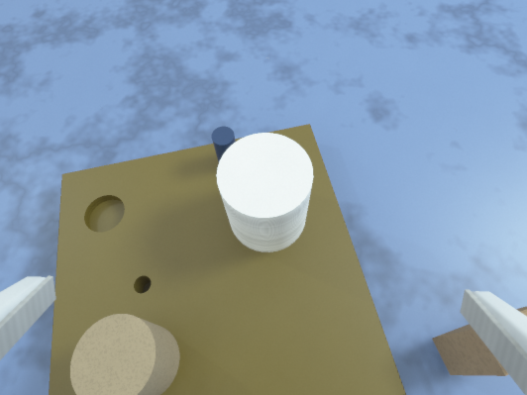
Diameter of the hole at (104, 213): 0.02 m
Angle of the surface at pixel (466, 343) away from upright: 0 deg
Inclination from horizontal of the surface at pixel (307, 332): 0 deg
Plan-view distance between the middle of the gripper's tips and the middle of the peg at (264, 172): 0.06 m
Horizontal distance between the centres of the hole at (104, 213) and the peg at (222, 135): 0.08 m
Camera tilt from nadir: 25 deg
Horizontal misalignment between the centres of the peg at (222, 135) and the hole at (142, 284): 0.08 m
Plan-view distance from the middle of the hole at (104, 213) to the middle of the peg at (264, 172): 0.09 m
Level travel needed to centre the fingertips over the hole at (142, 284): 0.07 m
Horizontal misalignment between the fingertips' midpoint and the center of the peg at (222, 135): 0.10 m
